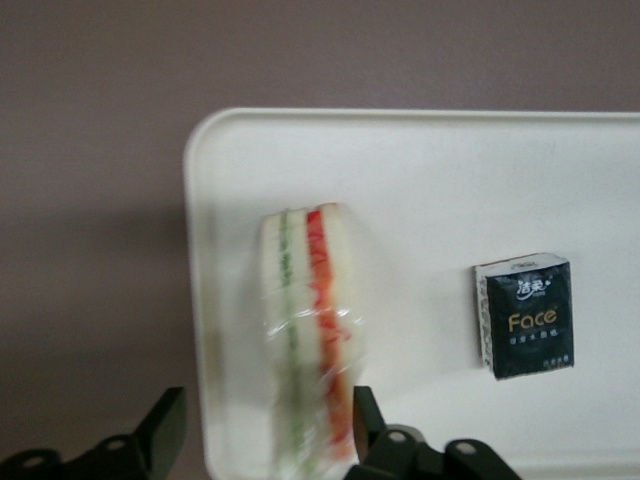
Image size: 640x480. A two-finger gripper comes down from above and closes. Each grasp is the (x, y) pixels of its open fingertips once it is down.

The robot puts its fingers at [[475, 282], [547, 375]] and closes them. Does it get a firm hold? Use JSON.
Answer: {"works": false, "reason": "finger_hits_object"}

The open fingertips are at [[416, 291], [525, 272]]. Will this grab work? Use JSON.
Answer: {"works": false, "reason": "finger_hits_object"}

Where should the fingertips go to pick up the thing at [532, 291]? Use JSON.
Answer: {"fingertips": [[450, 347], [575, 312]]}

